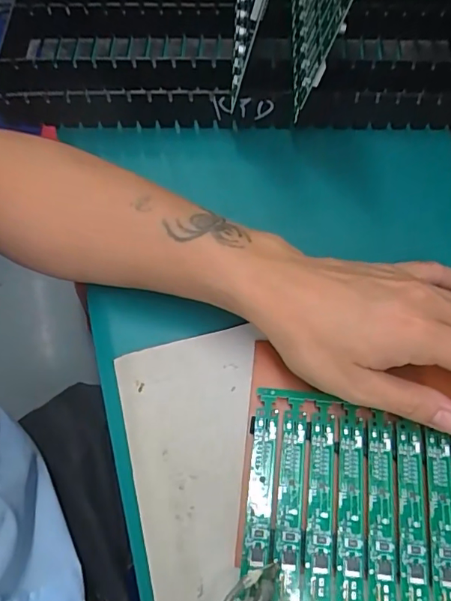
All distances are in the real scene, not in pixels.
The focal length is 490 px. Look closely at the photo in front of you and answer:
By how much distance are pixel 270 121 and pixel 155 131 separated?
0.301 ft

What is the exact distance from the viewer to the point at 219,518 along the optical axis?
0.274 m

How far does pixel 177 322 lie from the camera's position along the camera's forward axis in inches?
12.82

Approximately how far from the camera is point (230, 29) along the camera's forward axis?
0.420m

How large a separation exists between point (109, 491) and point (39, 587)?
11.7 centimetres

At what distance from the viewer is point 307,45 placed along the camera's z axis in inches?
13.68

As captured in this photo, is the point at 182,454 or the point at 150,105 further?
the point at 150,105

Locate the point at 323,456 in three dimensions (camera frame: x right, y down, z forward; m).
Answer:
(0.057, 0.091, 0.276)

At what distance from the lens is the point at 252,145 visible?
15.63 inches

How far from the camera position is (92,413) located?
48.4 cm

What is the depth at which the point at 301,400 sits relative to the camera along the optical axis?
0.957ft

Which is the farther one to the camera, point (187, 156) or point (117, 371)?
point (187, 156)

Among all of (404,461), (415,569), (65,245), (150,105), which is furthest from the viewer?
(150,105)

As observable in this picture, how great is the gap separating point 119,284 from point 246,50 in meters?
0.172

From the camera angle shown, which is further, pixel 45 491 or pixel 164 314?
pixel 45 491

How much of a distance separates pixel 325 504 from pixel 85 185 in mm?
233

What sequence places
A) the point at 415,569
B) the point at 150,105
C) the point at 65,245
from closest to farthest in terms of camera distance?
the point at 415,569 → the point at 65,245 → the point at 150,105

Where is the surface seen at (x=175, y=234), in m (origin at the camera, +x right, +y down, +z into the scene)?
(-0.028, -0.038, 0.284)

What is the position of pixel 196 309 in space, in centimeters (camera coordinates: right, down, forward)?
(-1.9, 0.6, 32.2)

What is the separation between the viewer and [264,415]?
289mm

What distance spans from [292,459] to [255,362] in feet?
0.215

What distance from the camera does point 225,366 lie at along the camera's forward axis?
0.311 meters

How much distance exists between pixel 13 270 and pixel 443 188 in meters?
1.050
